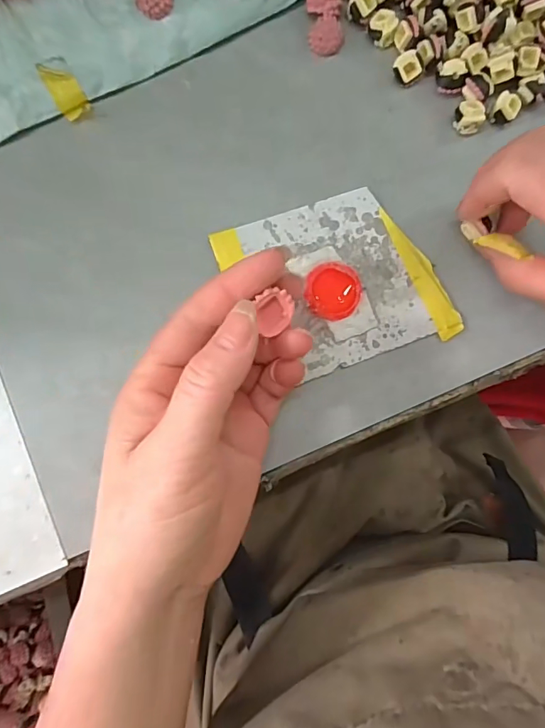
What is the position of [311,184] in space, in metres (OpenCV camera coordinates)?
(0.022, -0.100, 0.246)

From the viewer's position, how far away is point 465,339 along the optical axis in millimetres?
243

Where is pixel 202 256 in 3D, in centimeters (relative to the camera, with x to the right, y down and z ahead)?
(-3.6, -5.7, 23.8)

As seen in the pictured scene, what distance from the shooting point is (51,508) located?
0.227 meters

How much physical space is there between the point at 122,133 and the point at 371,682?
30.1 centimetres

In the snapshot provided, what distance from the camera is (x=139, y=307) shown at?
234 millimetres

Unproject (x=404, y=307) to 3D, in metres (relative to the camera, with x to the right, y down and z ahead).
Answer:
(0.072, -0.030, 0.240)

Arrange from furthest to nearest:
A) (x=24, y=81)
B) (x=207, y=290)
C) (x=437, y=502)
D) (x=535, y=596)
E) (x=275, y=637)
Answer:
(x=437, y=502), (x=275, y=637), (x=24, y=81), (x=535, y=596), (x=207, y=290)

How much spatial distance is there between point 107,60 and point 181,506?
23.2cm

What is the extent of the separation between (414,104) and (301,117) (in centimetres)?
6.6

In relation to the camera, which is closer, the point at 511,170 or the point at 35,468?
the point at 511,170

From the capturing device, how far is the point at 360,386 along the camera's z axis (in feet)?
0.781

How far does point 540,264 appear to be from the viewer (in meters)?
0.209

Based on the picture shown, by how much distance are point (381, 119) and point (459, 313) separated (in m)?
0.120

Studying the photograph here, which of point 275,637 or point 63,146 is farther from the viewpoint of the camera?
point 275,637

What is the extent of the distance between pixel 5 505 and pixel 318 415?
0.518 ft

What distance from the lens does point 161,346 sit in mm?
183

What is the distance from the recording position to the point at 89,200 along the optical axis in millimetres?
238

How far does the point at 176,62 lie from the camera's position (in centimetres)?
24.5

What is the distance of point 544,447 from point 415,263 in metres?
0.973

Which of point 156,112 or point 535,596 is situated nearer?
point 535,596

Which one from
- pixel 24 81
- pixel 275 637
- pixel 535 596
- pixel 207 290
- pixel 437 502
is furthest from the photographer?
pixel 437 502

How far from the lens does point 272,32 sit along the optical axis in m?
0.250
